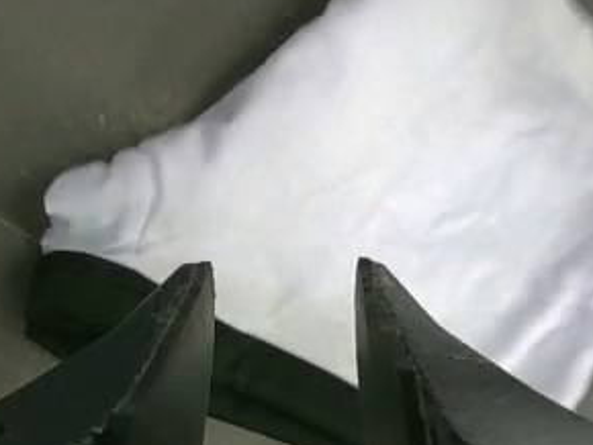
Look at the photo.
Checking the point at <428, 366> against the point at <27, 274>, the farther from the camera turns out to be the point at <27, 274>.
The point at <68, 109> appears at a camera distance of 23.6 cm.
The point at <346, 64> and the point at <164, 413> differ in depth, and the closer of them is the point at <164, 413>.
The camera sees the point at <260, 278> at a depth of 24.9 cm.
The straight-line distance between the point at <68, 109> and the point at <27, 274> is 5.0 cm.
